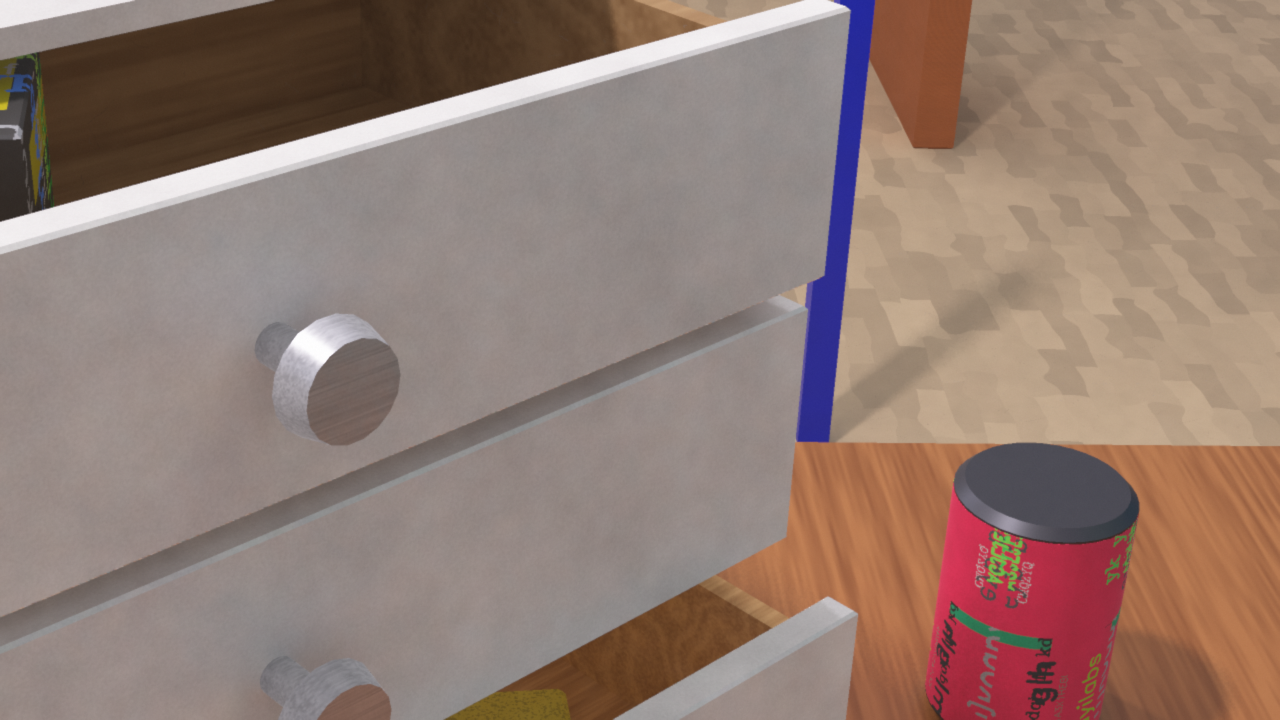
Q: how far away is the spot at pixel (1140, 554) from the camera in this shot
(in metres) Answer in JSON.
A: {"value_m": 0.957}
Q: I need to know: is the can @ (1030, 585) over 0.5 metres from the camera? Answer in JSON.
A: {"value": true}
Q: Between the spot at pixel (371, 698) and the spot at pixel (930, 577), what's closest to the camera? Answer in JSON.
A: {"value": "spot at pixel (371, 698)"}
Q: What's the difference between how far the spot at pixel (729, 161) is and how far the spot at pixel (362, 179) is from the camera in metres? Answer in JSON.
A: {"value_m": 0.087}
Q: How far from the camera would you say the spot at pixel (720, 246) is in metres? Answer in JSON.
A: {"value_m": 0.522}
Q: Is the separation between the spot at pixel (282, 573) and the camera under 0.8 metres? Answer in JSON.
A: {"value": true}
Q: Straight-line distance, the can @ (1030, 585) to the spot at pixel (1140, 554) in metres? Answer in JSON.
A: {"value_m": 0.201}
